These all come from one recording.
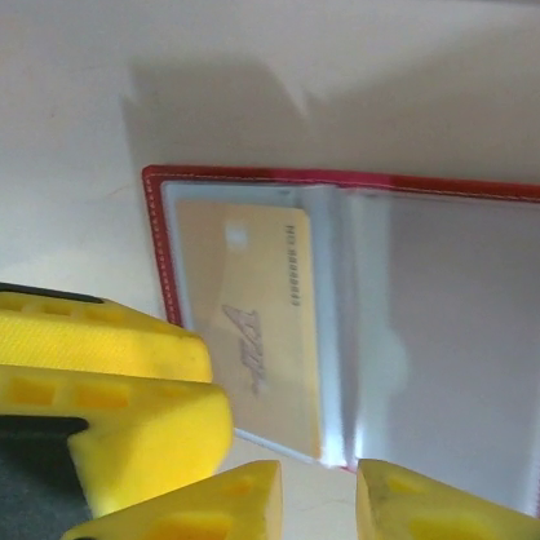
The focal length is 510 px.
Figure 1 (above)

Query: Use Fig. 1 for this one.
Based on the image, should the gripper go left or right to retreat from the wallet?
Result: Left
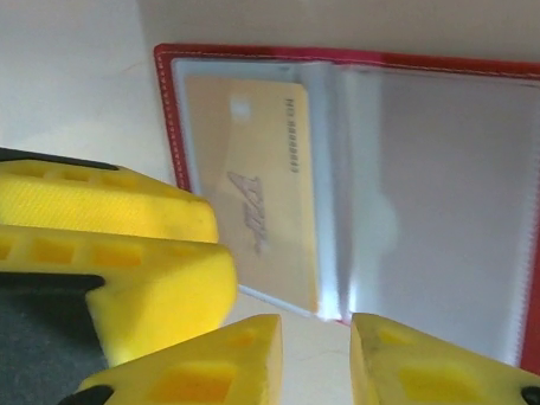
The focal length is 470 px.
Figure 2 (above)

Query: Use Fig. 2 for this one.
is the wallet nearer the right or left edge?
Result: Right
